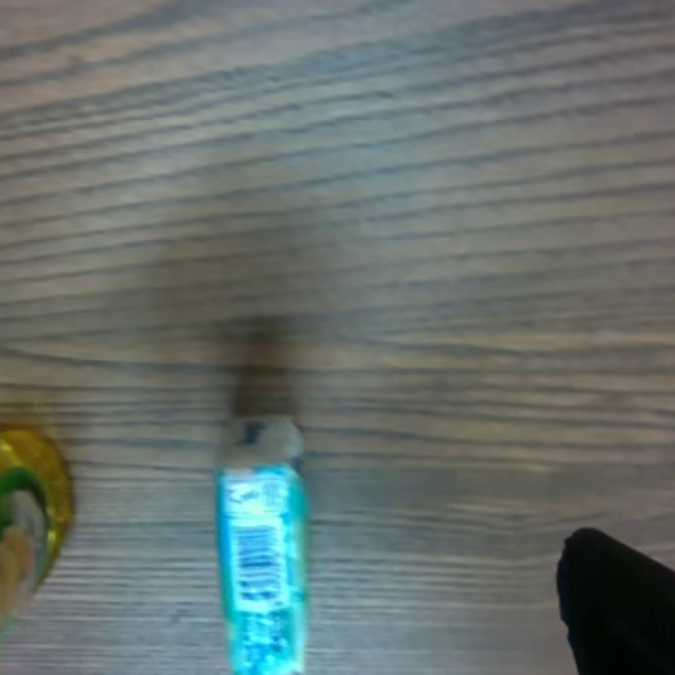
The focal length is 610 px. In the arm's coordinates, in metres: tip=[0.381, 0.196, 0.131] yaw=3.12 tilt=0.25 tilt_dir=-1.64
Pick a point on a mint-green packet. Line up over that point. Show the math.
Mint-green packet: pixel (259, 480)
Spot straight below the gripper: (264, 364)
Offset right in the picture ≈ -0.001 m
Offset up in the picture ≈ -0.024 m
Picture right, in the arm's axes = (cos(yaw), sin(yaw)) = (cos(3.12), sin(3.12)) = (-1.000, 0.022)
Picture up, in the arm's axes = (-sin(yaw), cos(yaw)) = (-0.022, -1.000)
Move = offset right × picture right + offset up × picture up = -0.001 × (-1.000, 0.022) + (-0.024) × (-0.022, -1.000) = (0.002, 0.024) m
Goal = tip + move = (0.381, 0.196) + (0.002, 0.024) = (0.383, 0.220) m
Distance to move = √(0.002² + 0.024²) = 0.024 m
Lined up before moving (within 0.02 m)? 0.024 ≥ 0.02, so no
